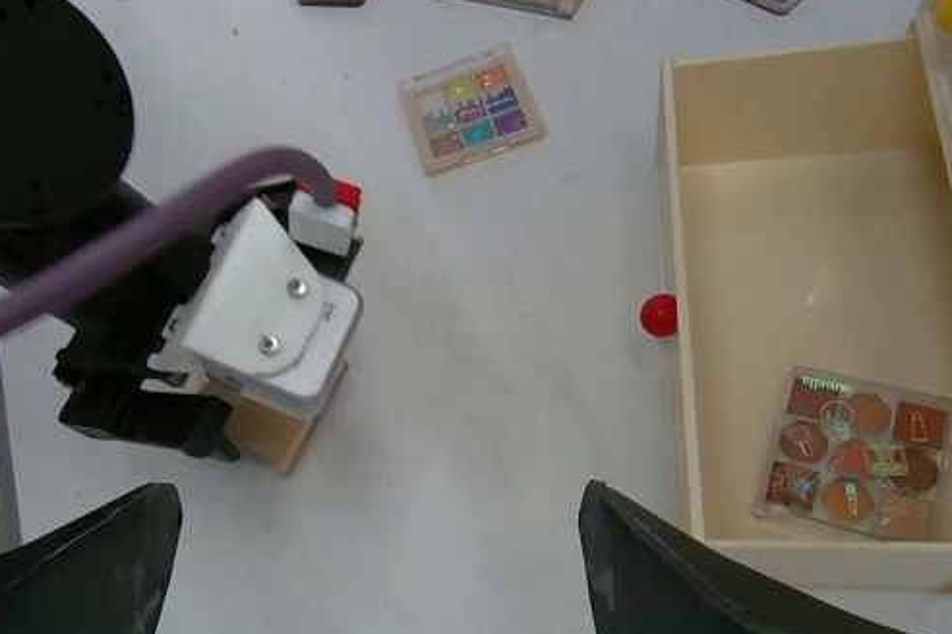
Treating the image as a 2D array with row 0 at the bottom, is the palette at 860,457 in a higher-numbered row than the red knob at 656,314? Return JSON.
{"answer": "no"}
Sweeping upward from the bottom border of the picture, would the palette at 860,457 be reached after the red knob at 656,314? Return JSON.
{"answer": "no"}
If the palette at 860,457 were mistakenly moved to exactly where the red knob at 656,314 is, would it shift to the right or left? Return JSON.
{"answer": "left"}
If we keep only the pixel columns to the left of the red knob at 656,314's center, is the palette at 860,457's center kept? Return JSON.
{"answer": "no"}
